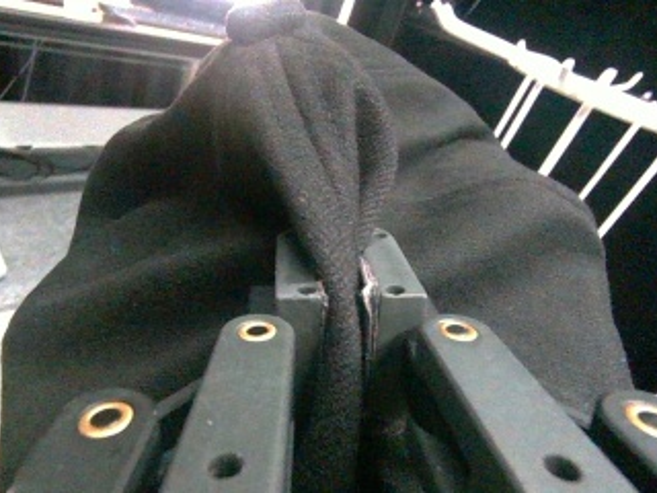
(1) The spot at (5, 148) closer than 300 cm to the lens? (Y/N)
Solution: Y.
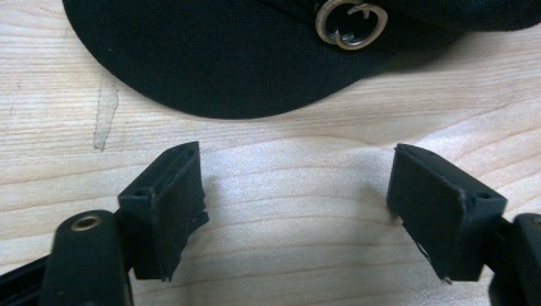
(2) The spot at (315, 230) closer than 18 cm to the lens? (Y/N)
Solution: Y.
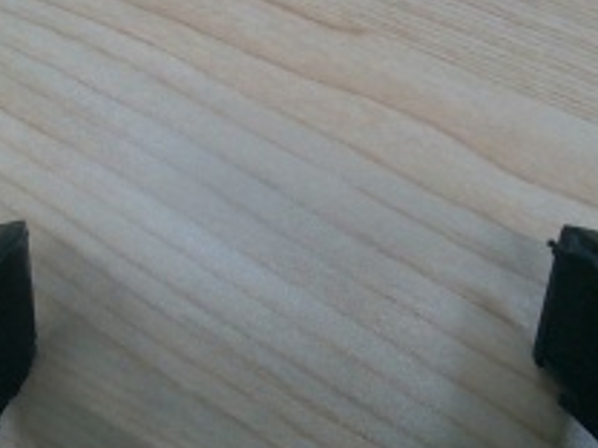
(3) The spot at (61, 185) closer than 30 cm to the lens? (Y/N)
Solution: Y.
